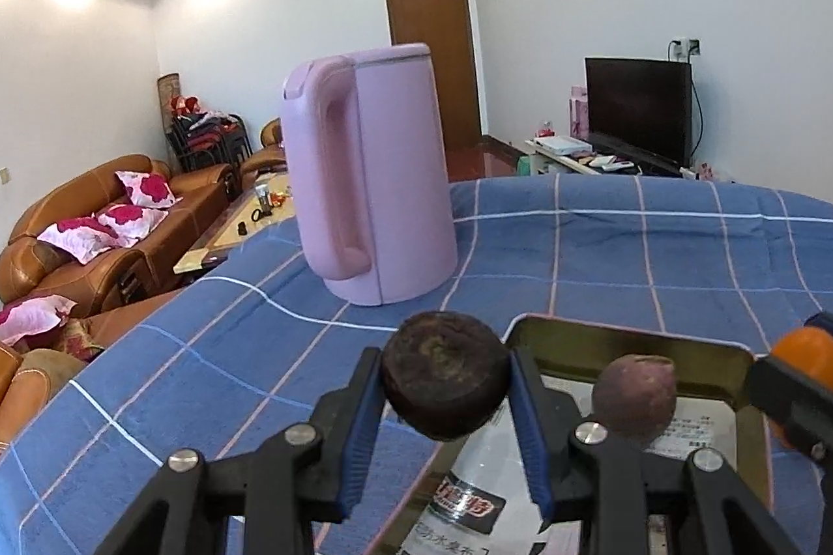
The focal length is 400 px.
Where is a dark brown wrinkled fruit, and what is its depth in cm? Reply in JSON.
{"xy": [446, 374], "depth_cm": 10.3}
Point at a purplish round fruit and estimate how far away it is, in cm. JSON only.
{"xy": [635, 402], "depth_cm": 16.4}
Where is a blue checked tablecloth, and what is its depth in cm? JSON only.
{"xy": [653, 256], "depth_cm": 34.3}
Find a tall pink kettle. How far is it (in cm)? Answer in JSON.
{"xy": [376, 178], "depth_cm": 29.7}
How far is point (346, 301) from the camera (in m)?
0.351
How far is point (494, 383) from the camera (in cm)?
10.3
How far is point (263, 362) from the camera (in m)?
0.273
